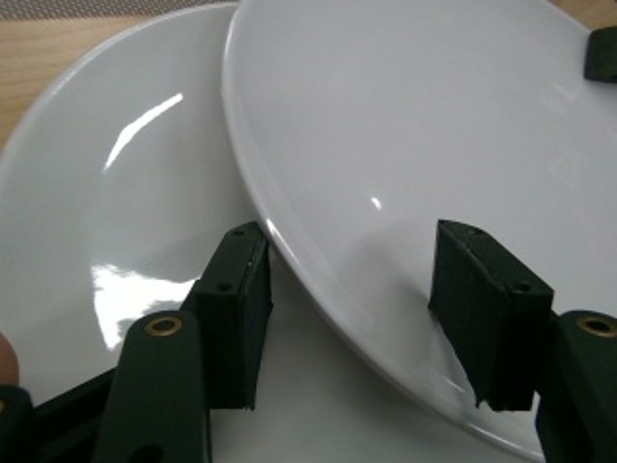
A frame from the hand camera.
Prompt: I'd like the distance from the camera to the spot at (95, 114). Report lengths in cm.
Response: 11.5 cm.

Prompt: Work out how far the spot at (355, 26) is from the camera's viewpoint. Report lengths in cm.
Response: 16.6 cm.

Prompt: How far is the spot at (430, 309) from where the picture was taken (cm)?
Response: 10.3 cm.

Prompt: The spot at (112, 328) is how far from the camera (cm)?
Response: 8.4 cm.

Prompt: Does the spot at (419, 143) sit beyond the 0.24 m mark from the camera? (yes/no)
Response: No.

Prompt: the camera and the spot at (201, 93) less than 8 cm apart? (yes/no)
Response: No.

